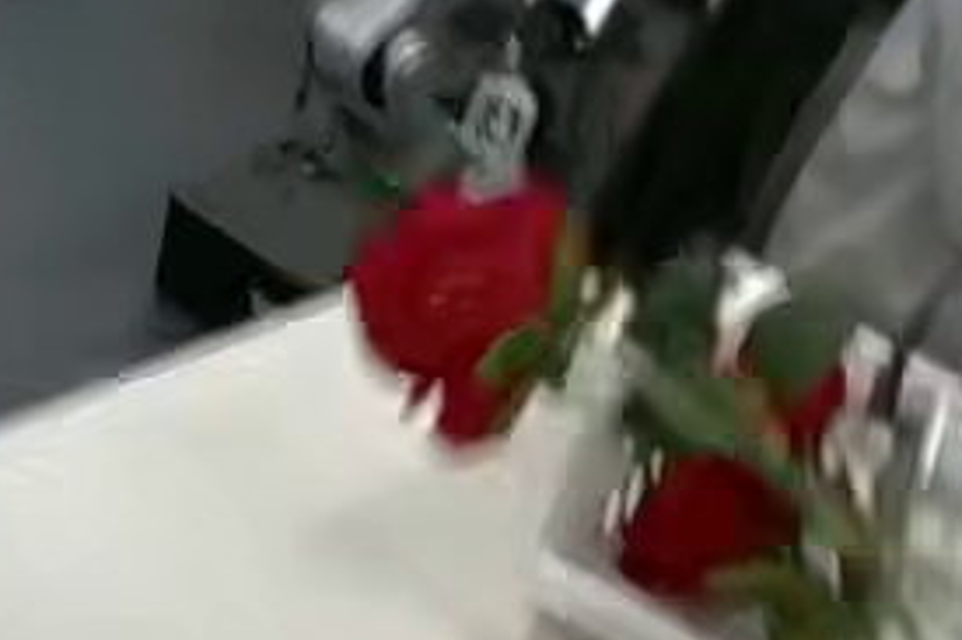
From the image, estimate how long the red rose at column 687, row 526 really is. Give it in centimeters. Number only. 8.1
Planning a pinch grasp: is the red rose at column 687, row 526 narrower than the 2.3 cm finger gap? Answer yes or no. No
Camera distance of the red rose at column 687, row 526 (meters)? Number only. 0.675
